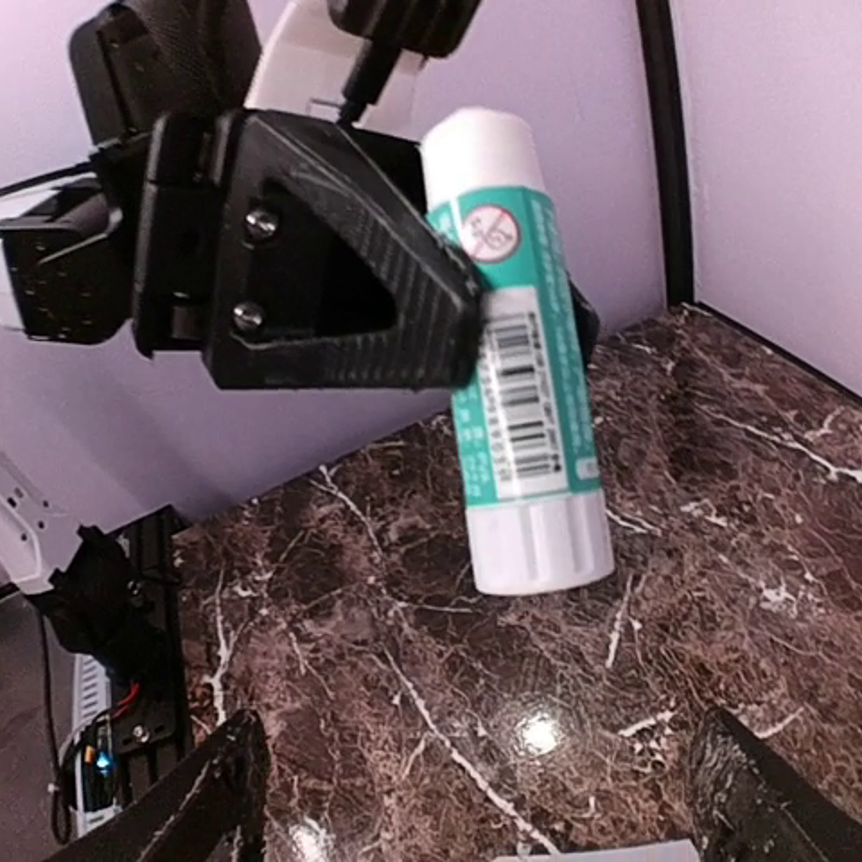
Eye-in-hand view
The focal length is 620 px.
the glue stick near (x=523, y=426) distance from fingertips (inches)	2.1
